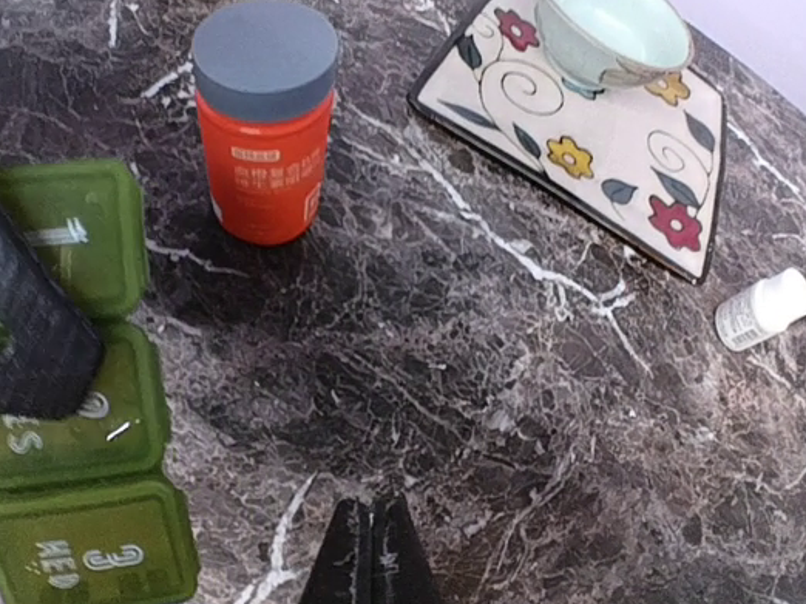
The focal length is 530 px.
(1) If the camera fired its flash, would the flowered tile near [632, 156] catch more of that light than the orange bottle near [264, 53]?
Solution: no
(2) If the image is cropped to the columns between its left edge and the flowered tile near [632, 156]'s center, is the orange bottle near [264, 53]'s center inside the crop?
Solution: yes
(3) Which way should a wrist camera swing, right or left, to re-center its view from the flowered tile near [632, 156] to the orange bottle near [264, 53]?
Solution: left
(4) If a sonar at the camera pinged, whose echo would come back last, the orange bottle near [264, 53] or the flowered tile near [632, 156]?
Solution: the flowered tile
